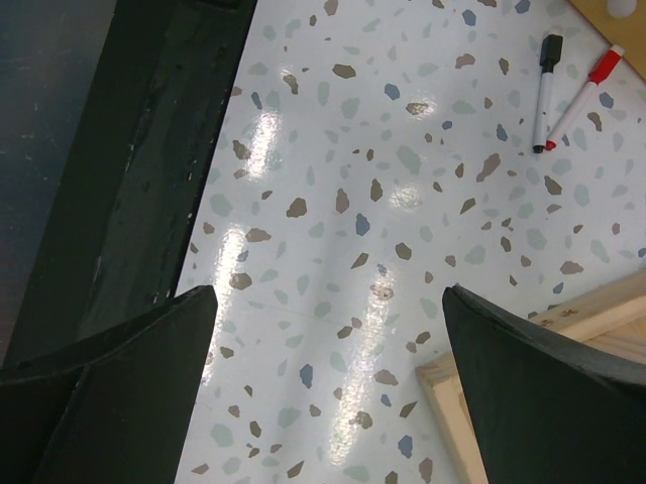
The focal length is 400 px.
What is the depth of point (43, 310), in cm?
31.8
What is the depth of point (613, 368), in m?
0.071
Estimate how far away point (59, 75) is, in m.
0.329
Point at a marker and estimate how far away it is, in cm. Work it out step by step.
Pixel: (613, 55)
Endpoints: (546, 145), (620, 46)
Span in pixels = sqrt((620 - 546)^2 + (145 - 46)^2) = 124 px
Physical span: about 11.1 cm
Distance from the camera = focal length * physical span / span in pixels = 400 * 11.1 / 124 = 35.8 cm
